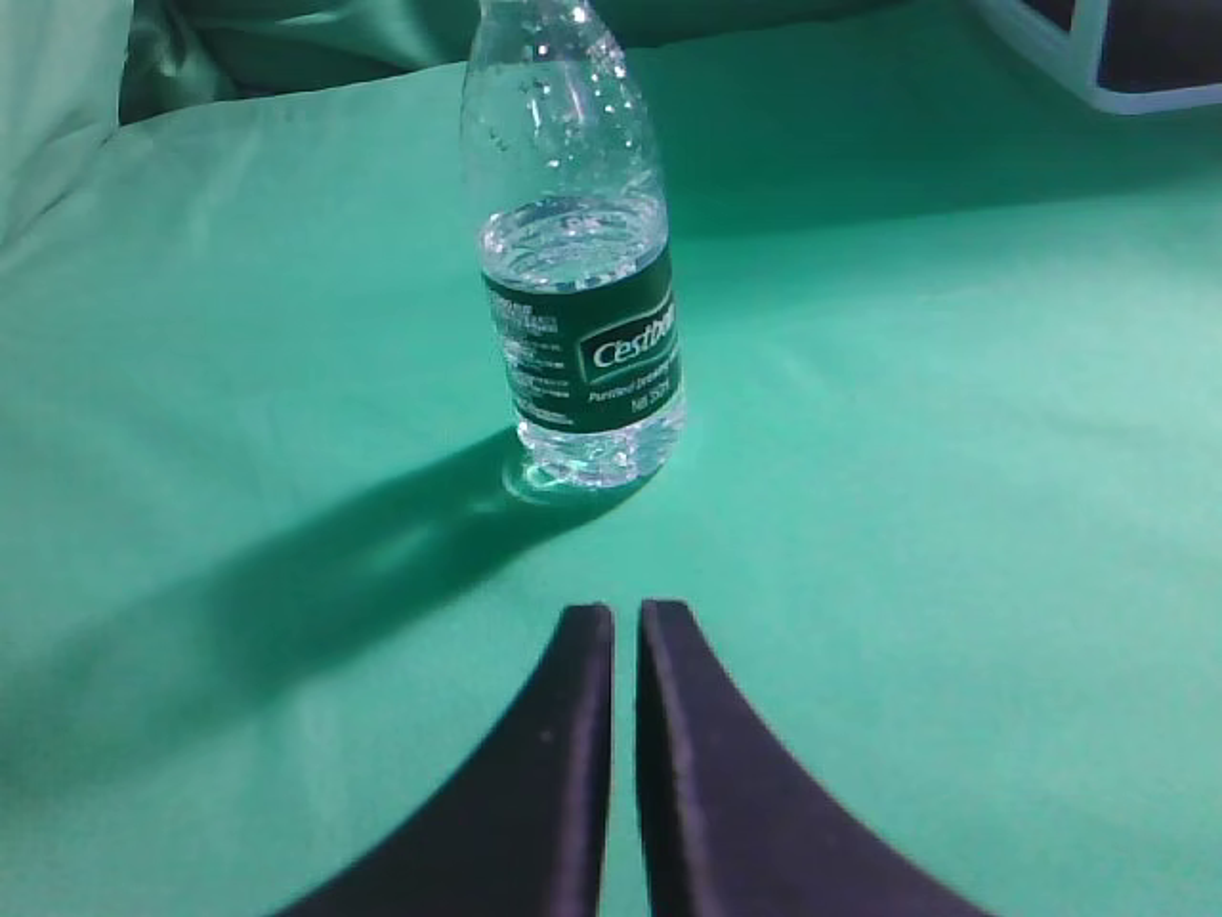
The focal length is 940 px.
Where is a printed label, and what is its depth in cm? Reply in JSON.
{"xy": [592, 354], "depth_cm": 27.7}
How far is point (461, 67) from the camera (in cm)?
67.5
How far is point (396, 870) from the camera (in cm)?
6.5
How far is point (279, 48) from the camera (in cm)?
64.7
